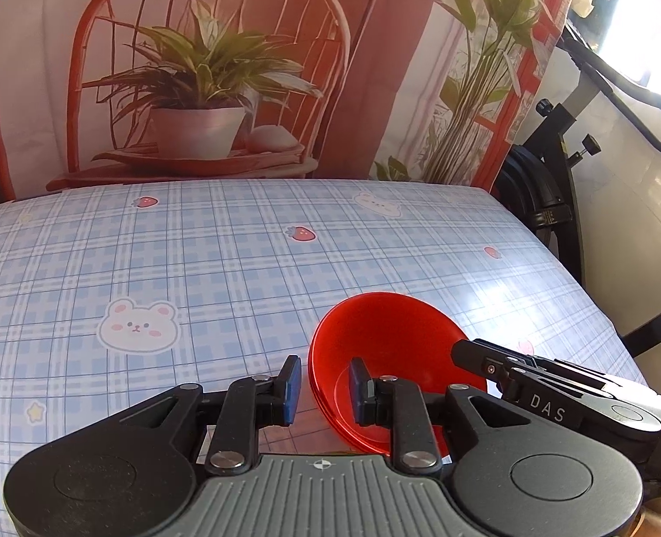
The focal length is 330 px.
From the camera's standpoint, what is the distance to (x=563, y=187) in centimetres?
66.7

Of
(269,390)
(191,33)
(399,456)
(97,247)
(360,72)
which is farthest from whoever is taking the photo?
(360,72)

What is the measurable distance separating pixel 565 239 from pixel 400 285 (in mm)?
654

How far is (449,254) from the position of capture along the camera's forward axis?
382 millimetres

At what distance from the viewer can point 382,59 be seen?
44.2 centimetres

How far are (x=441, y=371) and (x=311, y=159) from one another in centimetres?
44.7

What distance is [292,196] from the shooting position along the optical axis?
390 mm

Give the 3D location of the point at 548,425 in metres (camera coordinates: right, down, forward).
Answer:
(0.056, 0.039, 0.062)

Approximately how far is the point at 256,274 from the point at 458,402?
22.8 cm

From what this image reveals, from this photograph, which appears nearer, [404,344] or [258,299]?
[404,344]

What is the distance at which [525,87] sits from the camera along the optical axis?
0.565 m

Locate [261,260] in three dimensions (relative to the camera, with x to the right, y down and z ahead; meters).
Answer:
(-0.063, -0.008, 0.296)

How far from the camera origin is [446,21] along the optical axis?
409 millimetres

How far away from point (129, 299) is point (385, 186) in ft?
1.260

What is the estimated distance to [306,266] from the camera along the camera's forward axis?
30.5cm

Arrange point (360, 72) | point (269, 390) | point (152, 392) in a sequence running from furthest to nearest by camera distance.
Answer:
1. point (360, 72)
2. point (152, 392)
3. point (269, 390)

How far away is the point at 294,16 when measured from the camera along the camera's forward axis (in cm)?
34.6

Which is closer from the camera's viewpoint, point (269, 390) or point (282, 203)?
point (269, 390)

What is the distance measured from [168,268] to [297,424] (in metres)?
0.170

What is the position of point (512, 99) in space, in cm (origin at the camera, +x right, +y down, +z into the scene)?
(41.3, -38.7, 58.2)

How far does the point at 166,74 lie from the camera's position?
1.104 ft

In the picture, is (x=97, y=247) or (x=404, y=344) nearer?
(x=404, y=344)

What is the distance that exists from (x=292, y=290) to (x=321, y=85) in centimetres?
34.4
